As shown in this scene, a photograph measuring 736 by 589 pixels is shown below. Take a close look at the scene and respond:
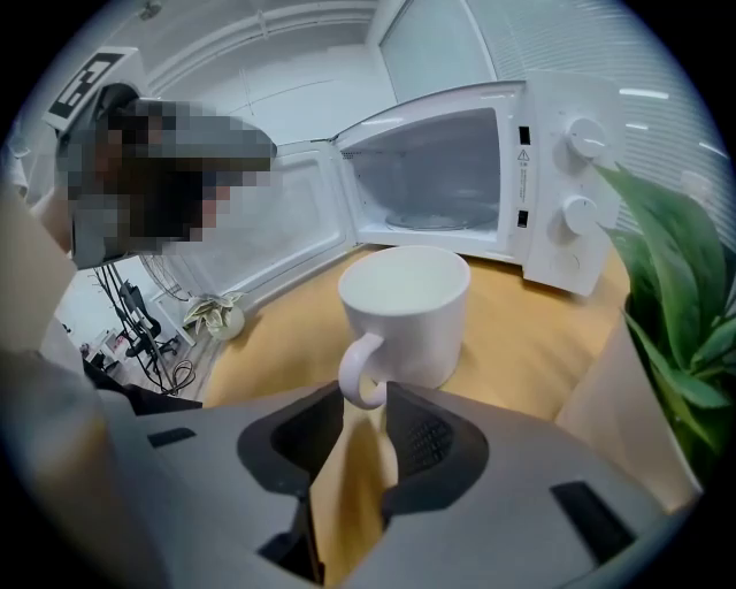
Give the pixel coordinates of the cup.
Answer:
(405, 310)

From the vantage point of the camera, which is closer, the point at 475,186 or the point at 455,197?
the point at 475,186

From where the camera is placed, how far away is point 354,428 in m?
0.119

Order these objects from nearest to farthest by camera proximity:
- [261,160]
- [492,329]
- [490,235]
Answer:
[261,160]
[492,329]
[490,235]

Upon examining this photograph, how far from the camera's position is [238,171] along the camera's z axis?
0.094 meters

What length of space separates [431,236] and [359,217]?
0.587ft

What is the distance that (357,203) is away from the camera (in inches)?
14.24

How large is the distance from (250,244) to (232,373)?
21.0 cm

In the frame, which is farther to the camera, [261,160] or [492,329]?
[492,329]

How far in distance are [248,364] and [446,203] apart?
577mm

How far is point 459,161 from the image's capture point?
0.360 m

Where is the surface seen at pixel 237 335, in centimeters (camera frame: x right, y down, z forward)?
(-21.1, 6.6, 24.3)

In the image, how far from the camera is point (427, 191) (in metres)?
0.461

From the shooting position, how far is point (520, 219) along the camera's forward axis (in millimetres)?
171

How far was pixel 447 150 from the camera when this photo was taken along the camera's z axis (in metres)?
0.358

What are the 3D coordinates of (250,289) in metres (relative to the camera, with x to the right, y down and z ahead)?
(-0.210, -0.010, 0.279)

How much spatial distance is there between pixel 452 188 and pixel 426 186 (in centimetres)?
8.0

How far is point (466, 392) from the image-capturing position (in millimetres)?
120
